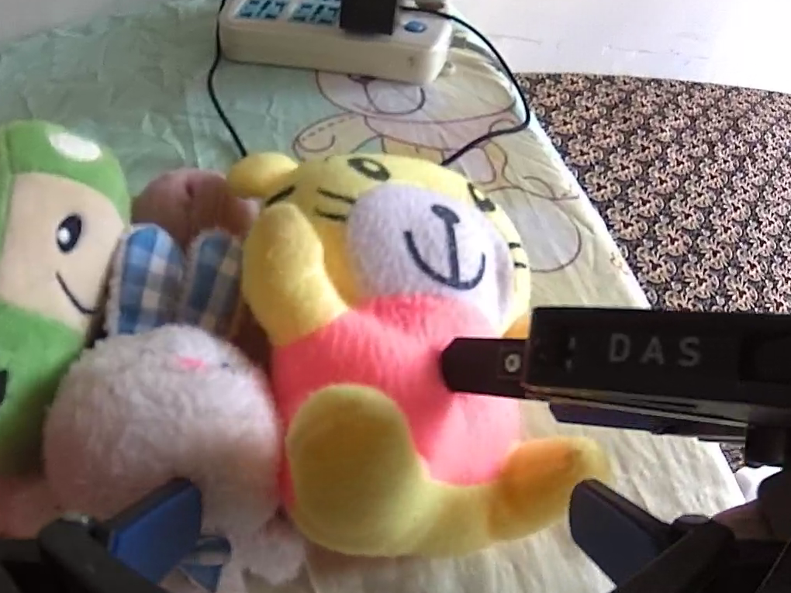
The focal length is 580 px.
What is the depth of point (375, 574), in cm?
21.8
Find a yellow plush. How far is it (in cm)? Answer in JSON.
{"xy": [374, 260], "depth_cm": 19.5}
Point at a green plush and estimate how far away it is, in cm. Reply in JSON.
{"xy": [33, 215], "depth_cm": 15.5}
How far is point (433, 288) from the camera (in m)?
0.199
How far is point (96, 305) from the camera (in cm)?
17.8
